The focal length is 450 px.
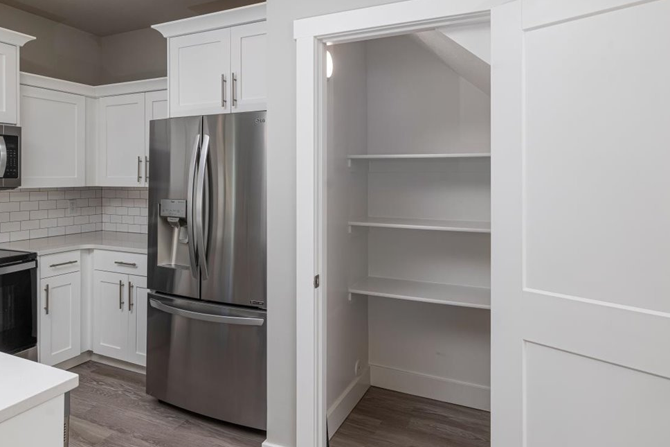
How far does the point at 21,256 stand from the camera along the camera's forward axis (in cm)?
282

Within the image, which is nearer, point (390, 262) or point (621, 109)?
point (621, 109)

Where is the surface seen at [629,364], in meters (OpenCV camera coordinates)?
(0.85, 0.40, 1.38)

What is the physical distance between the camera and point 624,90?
136 cm

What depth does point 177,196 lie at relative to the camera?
8.41 ft

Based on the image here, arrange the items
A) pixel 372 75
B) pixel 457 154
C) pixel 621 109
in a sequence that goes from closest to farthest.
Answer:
pixel 621 109
pixel 457 154
pixel 372 75

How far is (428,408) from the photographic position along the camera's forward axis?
2.97 meters

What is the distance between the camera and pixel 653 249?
1337mm

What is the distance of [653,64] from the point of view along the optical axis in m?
1.31

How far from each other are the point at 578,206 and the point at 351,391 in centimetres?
194

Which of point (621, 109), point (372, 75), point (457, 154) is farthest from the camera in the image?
point (372, 75)

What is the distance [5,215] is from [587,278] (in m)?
3.71

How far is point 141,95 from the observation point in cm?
340

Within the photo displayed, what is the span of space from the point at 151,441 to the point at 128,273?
1.19 m

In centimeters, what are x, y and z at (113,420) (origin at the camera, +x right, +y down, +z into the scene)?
(-131, 116, 263)

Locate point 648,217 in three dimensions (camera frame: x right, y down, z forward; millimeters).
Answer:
(886, -19, 1340)

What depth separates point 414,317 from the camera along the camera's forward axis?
314 centimetres

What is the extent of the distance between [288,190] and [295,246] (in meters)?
0.27

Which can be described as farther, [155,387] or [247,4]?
[247,4]

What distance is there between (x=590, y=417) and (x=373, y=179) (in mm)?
1991

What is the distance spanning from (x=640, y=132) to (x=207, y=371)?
2.27 meters

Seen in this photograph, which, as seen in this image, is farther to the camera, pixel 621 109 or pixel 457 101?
pixel 457 101

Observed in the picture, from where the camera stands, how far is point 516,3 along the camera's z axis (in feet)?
5.08
